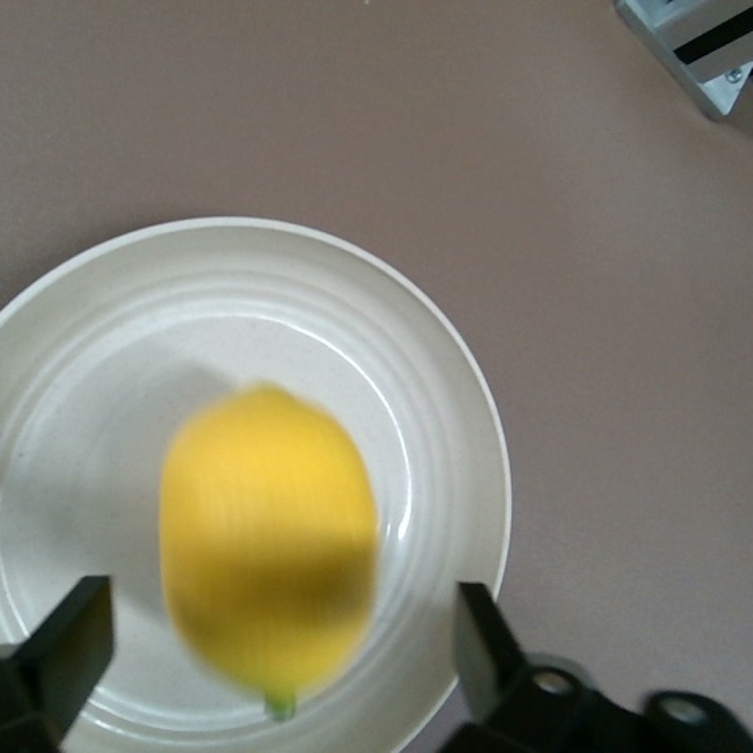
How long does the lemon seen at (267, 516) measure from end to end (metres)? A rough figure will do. Around 0.09 metres
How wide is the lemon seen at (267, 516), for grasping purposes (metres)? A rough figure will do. Around 0.06 metres
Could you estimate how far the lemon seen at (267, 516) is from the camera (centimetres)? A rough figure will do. Around 16 centimetres
